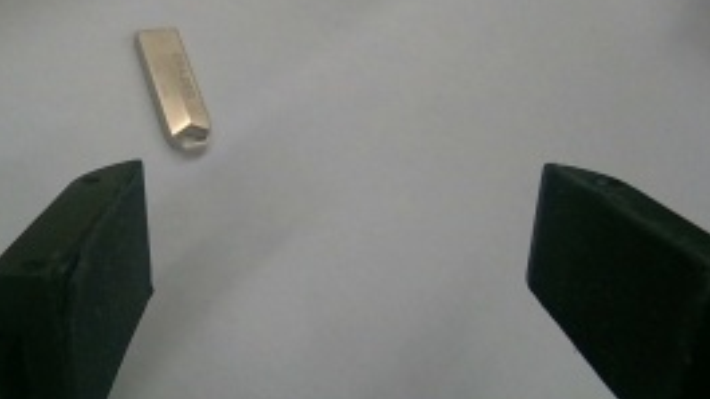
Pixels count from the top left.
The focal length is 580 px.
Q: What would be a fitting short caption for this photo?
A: Metal USB stick near open gripper
Q: Does the small silver metal USB stick @ (175,89) stretch wider than 1 inch?
A: no
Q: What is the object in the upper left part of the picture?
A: It is a small, shiny metal stick that looks like a USB flash drive.
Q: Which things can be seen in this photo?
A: A small metallic USB stick, two dark gripper fingers and a plain pale surface are in view.
